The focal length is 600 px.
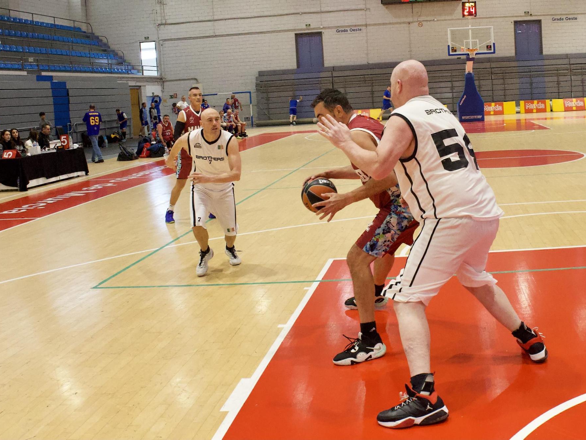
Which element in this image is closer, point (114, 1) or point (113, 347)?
point (113, 347)

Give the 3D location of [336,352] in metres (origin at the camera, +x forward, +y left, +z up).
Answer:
(4.09, -0.30, -0.90)

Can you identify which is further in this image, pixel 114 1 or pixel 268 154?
pixel 114 1

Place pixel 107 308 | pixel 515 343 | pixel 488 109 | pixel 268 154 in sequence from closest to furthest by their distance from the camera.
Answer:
pixel 515 343, pixel 107 308, pixel 268 154, pixel 488 109

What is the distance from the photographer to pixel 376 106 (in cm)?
3073

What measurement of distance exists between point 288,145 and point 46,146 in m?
7.70

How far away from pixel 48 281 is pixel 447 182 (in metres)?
4.75

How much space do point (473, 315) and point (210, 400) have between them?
6.85 feet

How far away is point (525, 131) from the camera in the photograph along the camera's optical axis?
19396 mm

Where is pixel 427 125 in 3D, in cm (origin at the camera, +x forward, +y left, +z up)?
(313, -70, 49)

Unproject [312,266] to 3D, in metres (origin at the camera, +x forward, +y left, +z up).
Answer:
(6.22, -0.20, -0.48)

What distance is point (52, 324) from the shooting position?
5.11 meters

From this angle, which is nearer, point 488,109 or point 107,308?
point 107,308

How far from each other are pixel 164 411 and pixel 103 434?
36 cm

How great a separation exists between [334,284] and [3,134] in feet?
37.4

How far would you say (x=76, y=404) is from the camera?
364cm

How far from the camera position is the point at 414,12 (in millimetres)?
30007

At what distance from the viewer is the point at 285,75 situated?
3133 centimetres

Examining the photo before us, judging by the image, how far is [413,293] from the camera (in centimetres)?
322

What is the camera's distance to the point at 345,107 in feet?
13.6

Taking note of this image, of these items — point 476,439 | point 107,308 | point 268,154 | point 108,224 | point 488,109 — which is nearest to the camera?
point 476,439

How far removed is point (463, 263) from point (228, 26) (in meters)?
30.1

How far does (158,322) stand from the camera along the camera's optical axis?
4.95m
